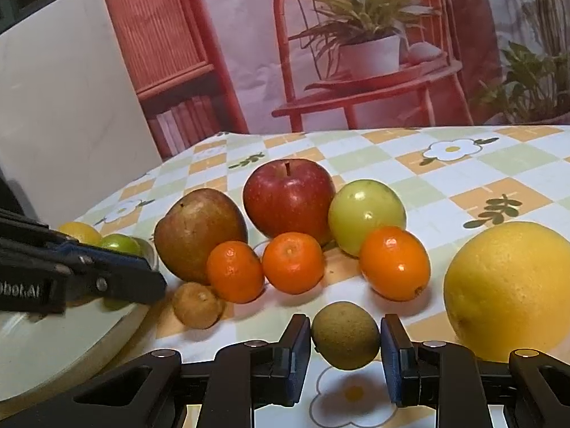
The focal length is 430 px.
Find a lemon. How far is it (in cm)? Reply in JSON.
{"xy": [514, 286], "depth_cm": 14.7}
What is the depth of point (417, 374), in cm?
10.3
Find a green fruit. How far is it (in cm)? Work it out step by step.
Pixel: (344, 330)
Opposite edges: (320, 309), (371, 360)
Span in pixels = √((371 - 320)² + (360 - 309)²) = 72 px
Actual span ≈ 2.6 cm
Distance from the camera = focal length × actual span / span in pixels = 430 × 2.6 / 72 = 15.5 cm
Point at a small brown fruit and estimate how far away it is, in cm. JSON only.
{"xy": [196, 306], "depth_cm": 24.7}
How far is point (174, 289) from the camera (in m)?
0.301
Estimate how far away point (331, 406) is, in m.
0.181
